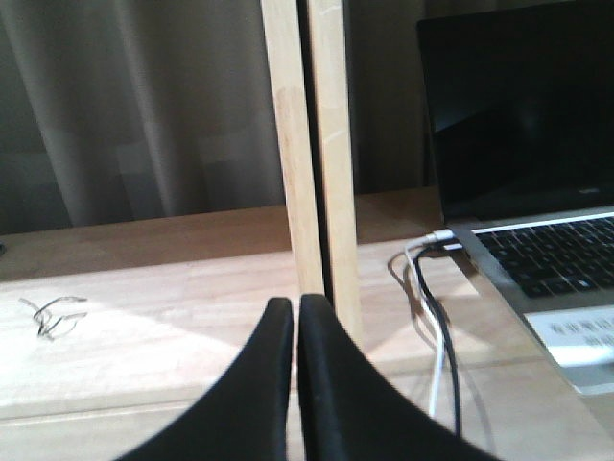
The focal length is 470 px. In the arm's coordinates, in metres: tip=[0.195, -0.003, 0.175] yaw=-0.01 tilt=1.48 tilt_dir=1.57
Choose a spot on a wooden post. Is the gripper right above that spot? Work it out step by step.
Wooden post: pixel (307, 144)
Where the gripper would land: below the picture
Gap right in the picture ~ 0.008 m
Gap up in the picture ~ 0.167 m
Picture right, in the arm's axes = (cos(yaw), sin(yaw)) = (cos(-0.01), sin(-0.01)) = (1.000, -0.010)
Picture up, in the arm's axes = (-sin(yaw), cos(yaw)) = (0.010, 1.000)
Move = gap right * picture right + gap up * picture up = 0.008 * (1.000, -0.010) + 0.167 * (0.010, 1.000) = (0.010, 0.167) m
Target = tip + move = (0.195, -0.003) + (0.010, 0.167) = (0.205, 0.164) m
Length of the move = sqrt(0.010**2 + 0.167**2) = 0.167 m
Lined up (within 0.02 m)? 0.167 >= 0.02, so no
